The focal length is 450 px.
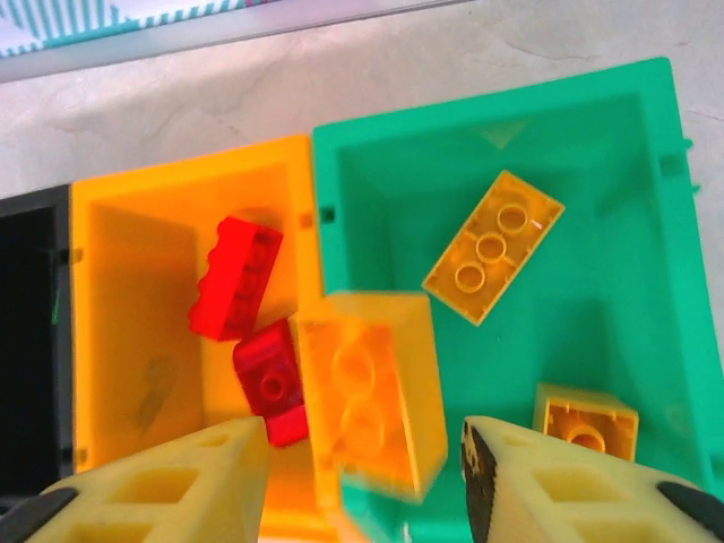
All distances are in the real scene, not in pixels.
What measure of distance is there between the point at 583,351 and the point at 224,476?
0.614 ft

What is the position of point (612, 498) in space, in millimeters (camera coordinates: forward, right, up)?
(63, 37, -32)

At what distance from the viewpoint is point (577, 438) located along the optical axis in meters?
0.172

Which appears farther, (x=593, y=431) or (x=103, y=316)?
(x=103, y=316)

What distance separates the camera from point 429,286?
0.206 m

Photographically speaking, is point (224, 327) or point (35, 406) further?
point (35, 406)

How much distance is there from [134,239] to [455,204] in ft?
0.534

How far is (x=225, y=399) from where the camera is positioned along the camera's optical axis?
25.7 centimetres

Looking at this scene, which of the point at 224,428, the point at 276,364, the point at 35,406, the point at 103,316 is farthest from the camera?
the point at 35,406

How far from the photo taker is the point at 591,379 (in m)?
0.204

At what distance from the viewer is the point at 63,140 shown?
12.44 inches

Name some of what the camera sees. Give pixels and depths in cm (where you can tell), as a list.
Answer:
- large orange-yellow brick (368,390)
- flat orange-yellow brick (493,247): 20.1 cm
- smaller orange-yellow brick (585,421): 17.0 cm

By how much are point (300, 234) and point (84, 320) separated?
0.359ft

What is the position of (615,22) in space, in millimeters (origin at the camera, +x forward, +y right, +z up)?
(214, 126, 122)

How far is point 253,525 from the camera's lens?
8.2 centimetres

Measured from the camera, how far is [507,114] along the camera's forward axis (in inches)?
5.88

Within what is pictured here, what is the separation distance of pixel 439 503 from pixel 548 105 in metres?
0.161

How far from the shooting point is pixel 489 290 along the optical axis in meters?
0.201
